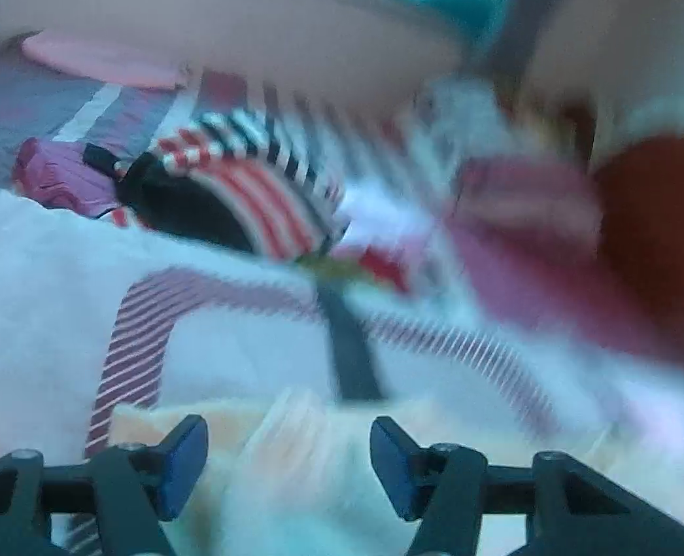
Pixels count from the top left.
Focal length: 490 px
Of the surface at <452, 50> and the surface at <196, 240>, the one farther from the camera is the surface at <452, 50>.
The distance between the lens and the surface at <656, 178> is 129.7 cm.
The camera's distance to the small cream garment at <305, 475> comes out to 16.5 cm.
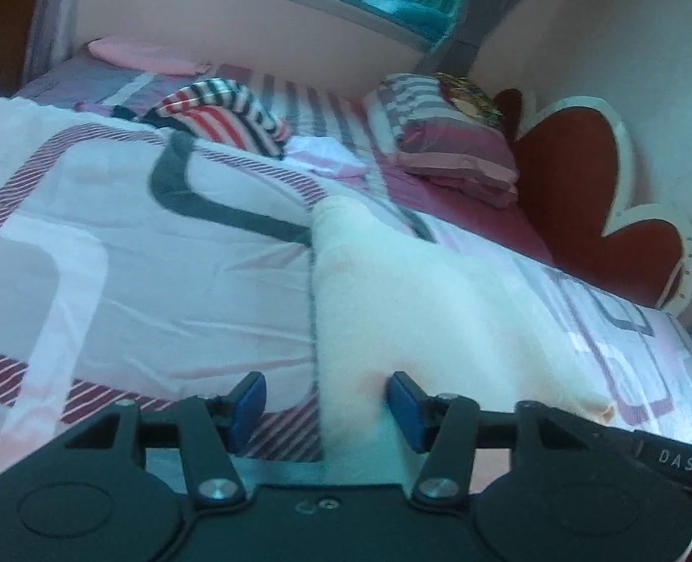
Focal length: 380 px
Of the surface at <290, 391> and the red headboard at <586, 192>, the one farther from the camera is the red headboard at <586, 192>.
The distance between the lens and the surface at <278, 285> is 22.2 cm.
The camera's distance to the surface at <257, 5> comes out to 131.1 cm.
